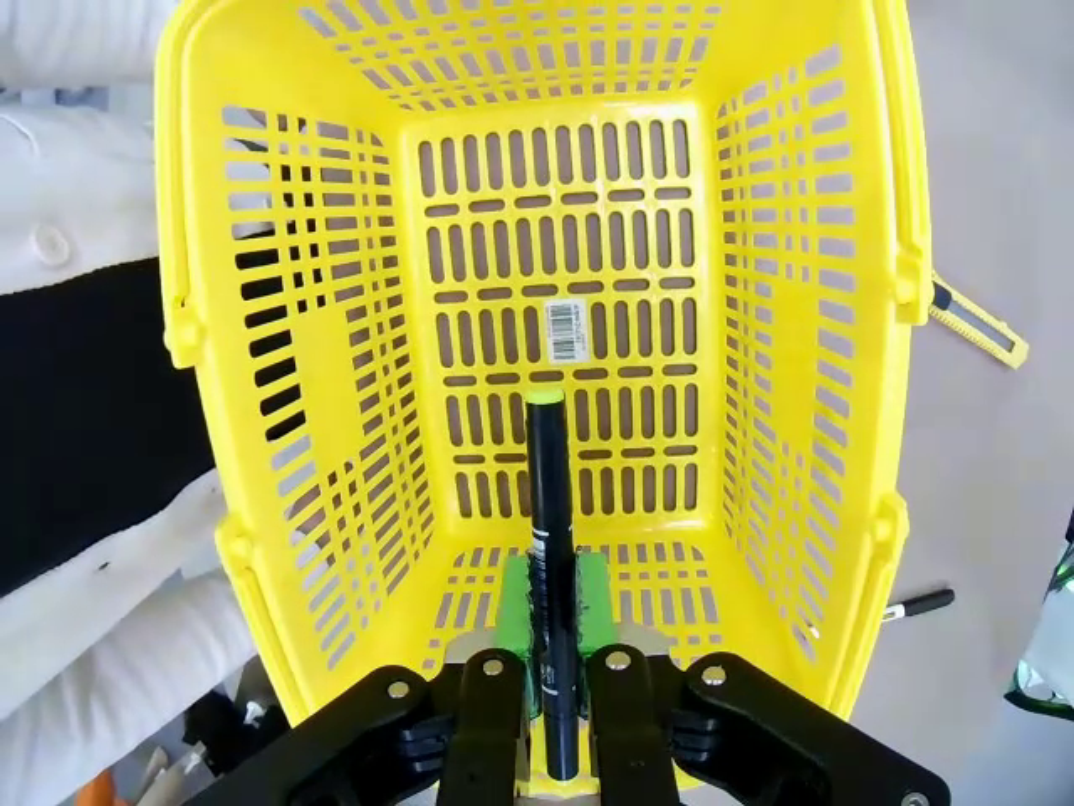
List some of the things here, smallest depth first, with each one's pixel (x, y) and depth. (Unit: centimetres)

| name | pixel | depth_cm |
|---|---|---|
| yellow utility knife | [948, 306] | 33.0 |
| yellow plastic basket | [386, 225] | 33.2 |

